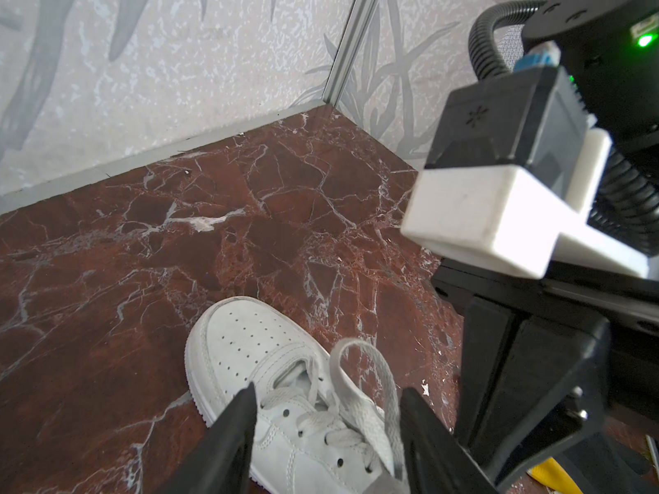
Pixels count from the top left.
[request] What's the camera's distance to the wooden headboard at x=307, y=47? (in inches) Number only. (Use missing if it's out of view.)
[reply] missing
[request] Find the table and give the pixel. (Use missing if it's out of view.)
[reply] x=105, y=256
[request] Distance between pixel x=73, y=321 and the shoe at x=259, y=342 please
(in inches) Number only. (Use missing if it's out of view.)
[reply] 5.9
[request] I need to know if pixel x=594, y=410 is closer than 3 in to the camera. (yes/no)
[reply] No.
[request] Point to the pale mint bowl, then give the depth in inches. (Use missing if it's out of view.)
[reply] missing
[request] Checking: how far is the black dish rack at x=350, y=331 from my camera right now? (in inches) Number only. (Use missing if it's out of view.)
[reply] missing
